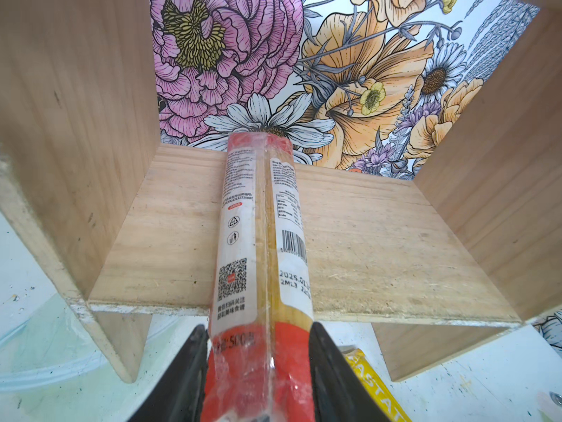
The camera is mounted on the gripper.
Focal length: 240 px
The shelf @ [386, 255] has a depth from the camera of 259 mm.
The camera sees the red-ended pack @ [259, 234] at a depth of 183 mm.
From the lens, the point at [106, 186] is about 160 mm away.
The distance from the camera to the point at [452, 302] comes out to 239 mm.
